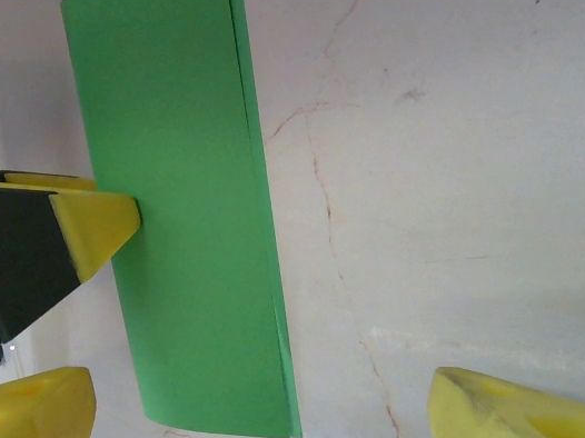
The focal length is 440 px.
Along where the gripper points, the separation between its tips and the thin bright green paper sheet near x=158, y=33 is 0.13m.
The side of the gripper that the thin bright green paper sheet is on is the left.
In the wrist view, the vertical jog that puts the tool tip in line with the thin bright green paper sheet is 0.07m up.
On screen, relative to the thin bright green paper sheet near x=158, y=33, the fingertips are lower.
